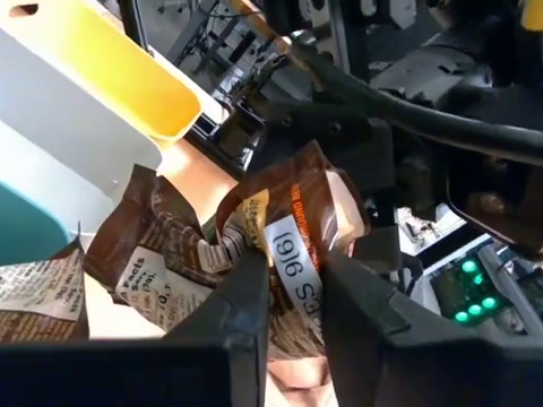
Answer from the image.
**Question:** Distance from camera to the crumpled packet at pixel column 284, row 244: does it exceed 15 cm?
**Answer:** Nope.

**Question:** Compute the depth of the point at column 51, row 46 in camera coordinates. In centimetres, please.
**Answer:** 42 cm.

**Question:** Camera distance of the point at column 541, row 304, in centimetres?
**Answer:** 312 cm.

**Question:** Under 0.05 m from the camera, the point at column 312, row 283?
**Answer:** Nope.

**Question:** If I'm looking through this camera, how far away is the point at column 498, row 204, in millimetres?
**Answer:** 147 mm.

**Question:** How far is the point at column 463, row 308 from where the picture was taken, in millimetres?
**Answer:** 3265 mm.

